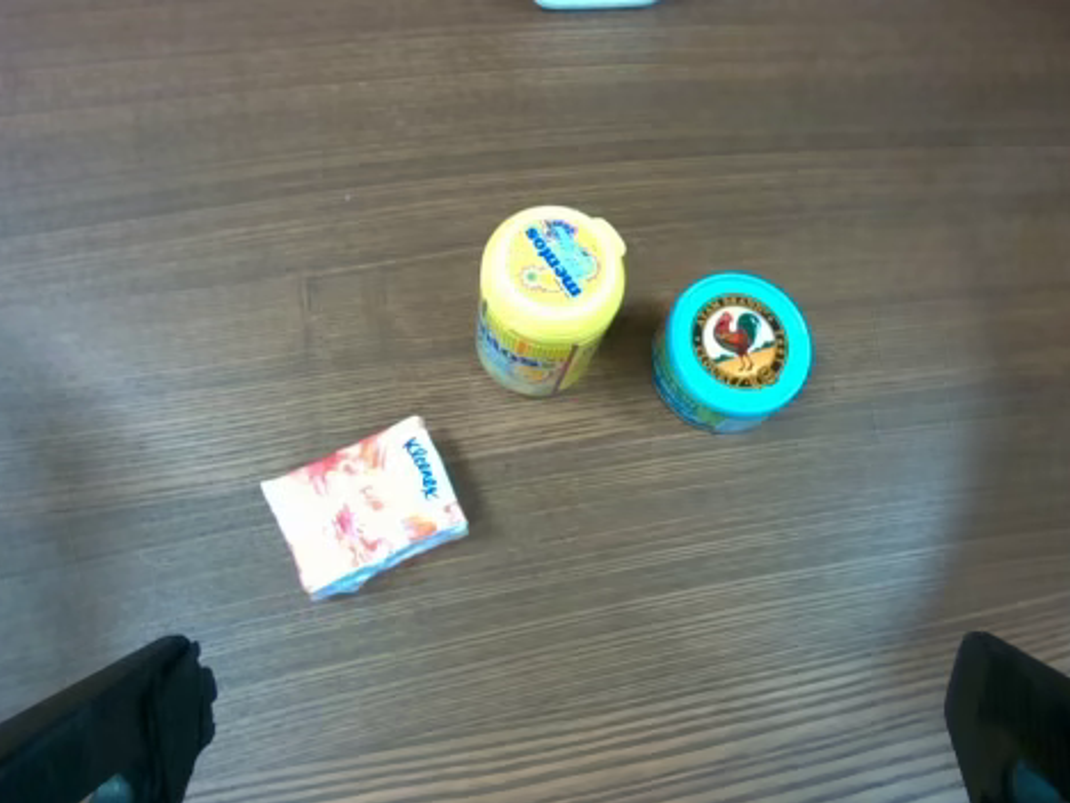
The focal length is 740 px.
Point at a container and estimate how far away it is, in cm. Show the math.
Pixel: (556, 250)
Edge pixels: (482, 296), (618, 305)
Size in the image = √((618 - 482)² + (305 - 296)²) = 136 px
Actual size ≈ 5.3 cm
Distance from the camera = focal length × actual size / size in the image = 740 × 5.3 / 136 = 28.8 cm
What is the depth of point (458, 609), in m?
0.332
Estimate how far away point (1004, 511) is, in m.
0.390
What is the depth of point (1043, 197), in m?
0.455
